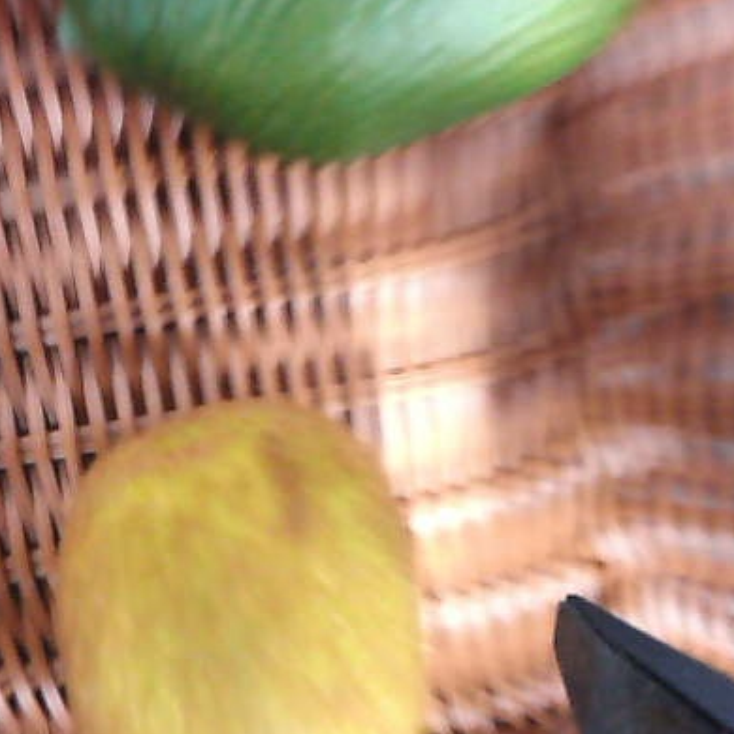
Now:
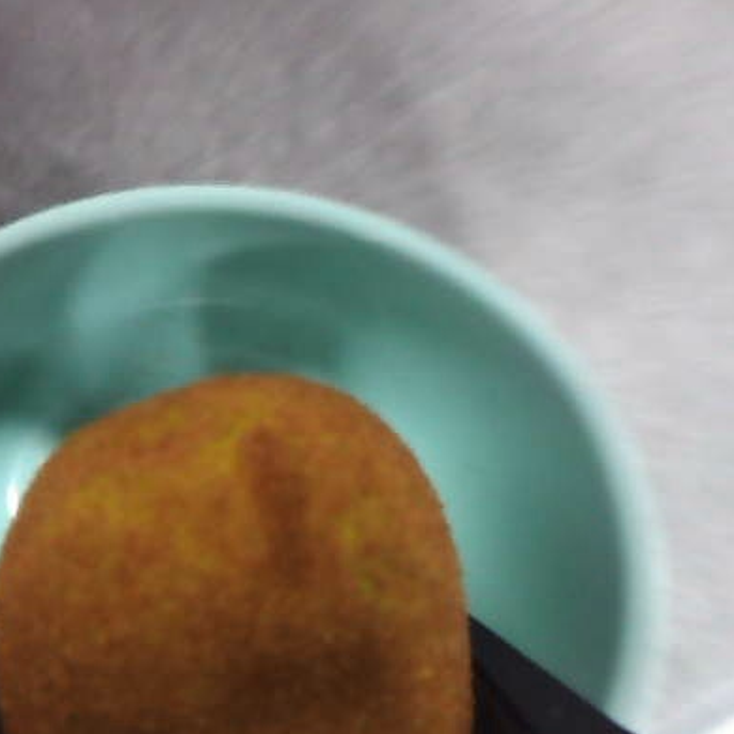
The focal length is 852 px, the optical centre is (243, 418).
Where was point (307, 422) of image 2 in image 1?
moved
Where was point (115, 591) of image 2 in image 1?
moved
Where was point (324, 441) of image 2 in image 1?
moved
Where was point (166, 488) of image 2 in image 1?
moved
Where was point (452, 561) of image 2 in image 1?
moved
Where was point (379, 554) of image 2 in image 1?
moved
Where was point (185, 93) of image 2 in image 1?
out of view
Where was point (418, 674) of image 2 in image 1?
moved
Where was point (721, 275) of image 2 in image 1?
out of view
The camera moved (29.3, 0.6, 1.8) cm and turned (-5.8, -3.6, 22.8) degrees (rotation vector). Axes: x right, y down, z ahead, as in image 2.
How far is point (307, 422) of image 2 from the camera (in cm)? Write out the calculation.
In image 1: it moved, so can't triangulate
Depth ≈ 8.9 cm
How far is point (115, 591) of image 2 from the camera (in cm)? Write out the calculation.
In image 1: it moved, so can't triangulate
Depth ≈ 8.1 cm
